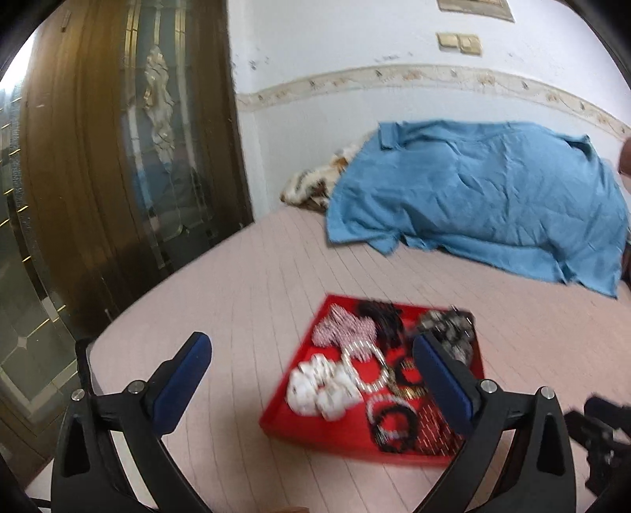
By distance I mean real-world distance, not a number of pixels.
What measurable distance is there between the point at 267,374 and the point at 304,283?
0.734 feet

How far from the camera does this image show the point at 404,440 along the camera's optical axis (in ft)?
0.565

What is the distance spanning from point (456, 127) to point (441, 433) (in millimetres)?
895

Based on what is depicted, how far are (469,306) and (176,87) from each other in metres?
1.203

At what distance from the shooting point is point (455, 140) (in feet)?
2.057

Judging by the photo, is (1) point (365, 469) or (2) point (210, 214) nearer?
(1) point (365, 469)

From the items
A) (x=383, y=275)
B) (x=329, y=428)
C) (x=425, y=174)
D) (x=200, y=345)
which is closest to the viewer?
(x=200, y=345)

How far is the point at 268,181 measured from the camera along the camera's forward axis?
120.3 cm

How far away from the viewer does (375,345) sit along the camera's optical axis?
0.311 metres

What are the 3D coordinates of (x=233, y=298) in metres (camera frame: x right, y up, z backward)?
(-0.154, -0.065, -0.451)

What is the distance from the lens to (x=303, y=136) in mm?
982

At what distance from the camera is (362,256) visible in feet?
1.823

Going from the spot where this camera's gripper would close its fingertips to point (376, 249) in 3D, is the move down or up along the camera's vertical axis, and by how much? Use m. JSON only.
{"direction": "up", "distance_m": 0.070}

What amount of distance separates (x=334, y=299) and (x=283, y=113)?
97.7 centimetres

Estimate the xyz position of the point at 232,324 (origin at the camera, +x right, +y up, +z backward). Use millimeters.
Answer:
(-135, -99, -381)

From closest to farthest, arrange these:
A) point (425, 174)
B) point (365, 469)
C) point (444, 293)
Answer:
point (365, 469) → point (444, 293) → point (425, 174)

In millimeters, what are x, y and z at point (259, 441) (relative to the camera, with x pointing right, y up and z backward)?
(-57, -189, -203)

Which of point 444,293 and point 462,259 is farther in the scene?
point 462,259

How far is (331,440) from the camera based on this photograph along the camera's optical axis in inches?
7.97

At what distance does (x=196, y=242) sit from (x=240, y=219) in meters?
0.281

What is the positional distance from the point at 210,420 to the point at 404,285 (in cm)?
39.7

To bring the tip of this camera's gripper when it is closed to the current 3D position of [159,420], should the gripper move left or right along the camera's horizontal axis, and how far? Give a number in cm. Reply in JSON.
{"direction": "left", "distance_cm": 4.9}

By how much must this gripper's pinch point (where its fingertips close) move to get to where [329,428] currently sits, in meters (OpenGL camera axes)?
(0.018, -0.139, -0.084)

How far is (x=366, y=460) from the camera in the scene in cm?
17.2

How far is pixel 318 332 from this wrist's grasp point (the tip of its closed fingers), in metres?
0.193

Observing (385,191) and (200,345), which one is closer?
(200,345)

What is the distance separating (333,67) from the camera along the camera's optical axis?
75.9 cm
